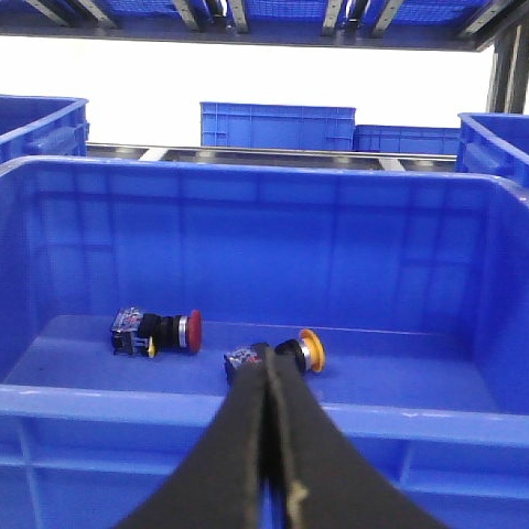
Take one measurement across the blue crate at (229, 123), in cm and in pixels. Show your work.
Physical span ~ 41.7 cm
Edge pixels: (202, 124), (353, 129)
Span in pixels = sqrt((353 - 202)**2 + (129 - 124)**2) = 151 px
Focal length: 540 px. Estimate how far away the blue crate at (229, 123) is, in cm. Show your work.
Distance = focal length * physical span / span in pixels = 540 * 41.7 / 151 = 149.1 cm
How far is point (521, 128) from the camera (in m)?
0.778
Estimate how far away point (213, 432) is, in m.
0.084
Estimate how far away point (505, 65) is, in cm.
189.1
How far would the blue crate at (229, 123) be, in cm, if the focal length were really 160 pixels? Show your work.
Distance = focal length * physical span / span in pixels = 160 * 41.7 / 151 = 44.2 cm
